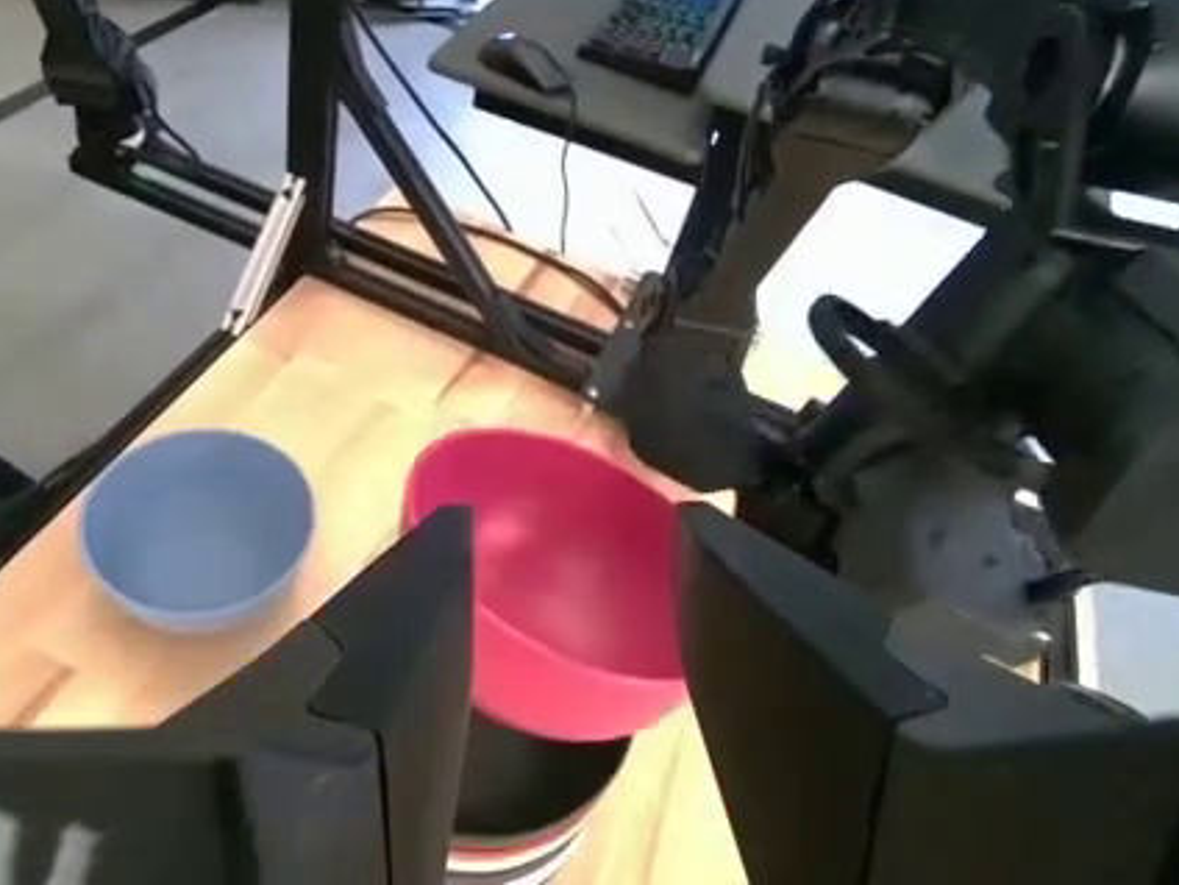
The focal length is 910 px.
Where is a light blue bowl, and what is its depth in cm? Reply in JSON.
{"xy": [198, 507], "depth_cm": 66.3}
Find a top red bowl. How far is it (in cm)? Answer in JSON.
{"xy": [576, 524], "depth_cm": 41.9}
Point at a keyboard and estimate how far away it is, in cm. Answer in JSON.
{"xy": [657, 37], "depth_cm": 119.9}
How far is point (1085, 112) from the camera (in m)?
0.254
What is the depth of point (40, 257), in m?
2.032
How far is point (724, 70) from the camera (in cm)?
115.0
